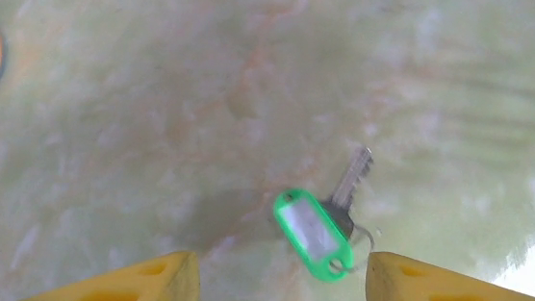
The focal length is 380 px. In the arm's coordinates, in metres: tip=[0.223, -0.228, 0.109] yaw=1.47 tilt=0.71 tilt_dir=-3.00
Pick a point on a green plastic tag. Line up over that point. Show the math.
Green plastic tag: at (310, 229)
Where the gripper would land: (321, 222)
Offset right in the picture ≈ -0.006 m
Offset up in the picture ≈ -0.003 m
Picture right, in the arm's axes = (cos(yaw), sin(yaw)) = (cos(1.47), sin(1.47)) = (0.101, 0.995)
Picture up, in the arm's axes = (-sin(yaw), cos(yaw)) = (-0.995, 0.101)
Move = offset right × picture right + offset up × picture up = -0.006 × (0.101, 0.995) + (-0.003) × (-0.995, 0.101) = (0.002, -0.006) m
Target = tip + move = (0.223, -0.228) + (0.002, -0.006) = (0.225, -0.234) m
Length of the move = √(0.002² + (-0.006)²) = 0.006 m
Lined up before moving (within 0.02 m)? 0.006 < 0.02, so yes
